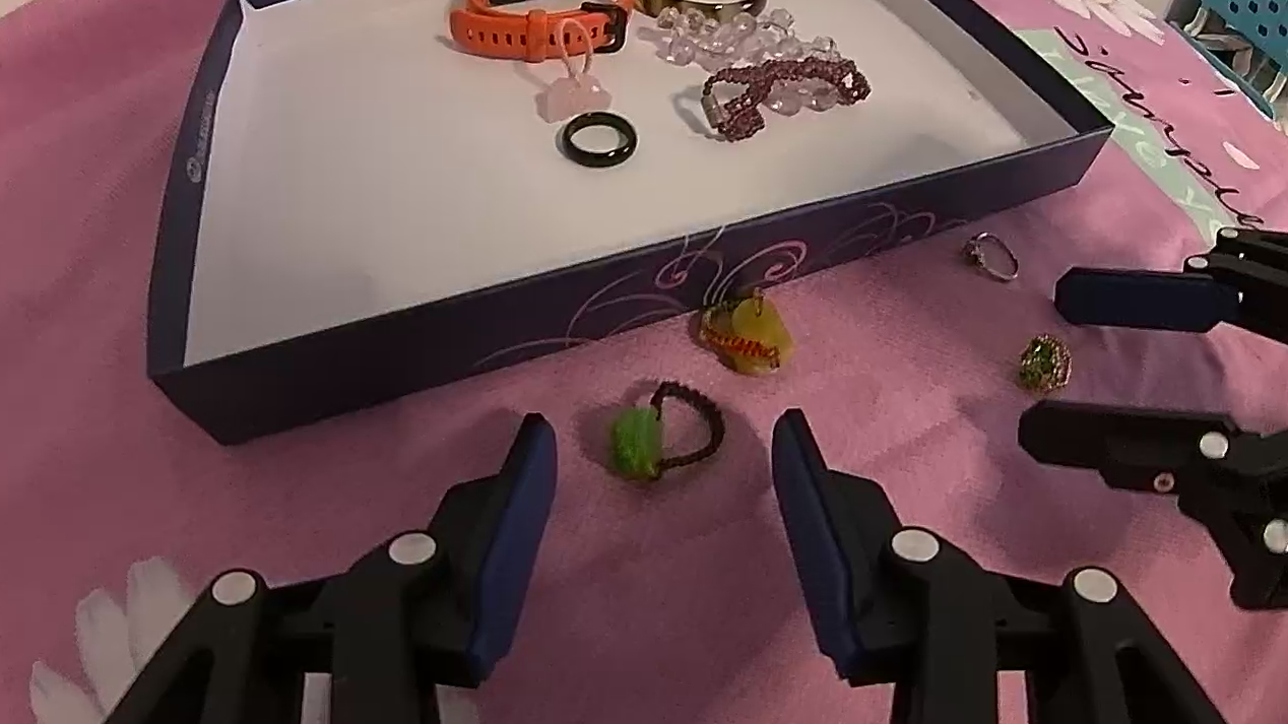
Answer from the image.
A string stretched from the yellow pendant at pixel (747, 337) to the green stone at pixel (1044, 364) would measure 8cm.
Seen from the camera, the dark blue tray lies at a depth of 16cm.
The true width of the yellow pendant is 2cm.
